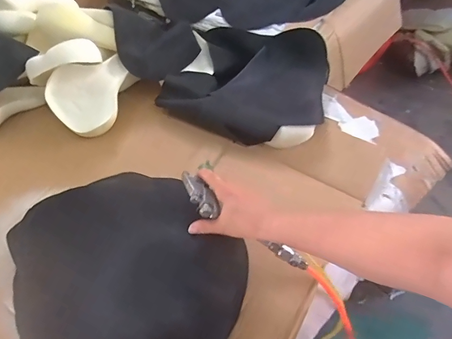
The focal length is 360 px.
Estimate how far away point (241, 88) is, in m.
0.87
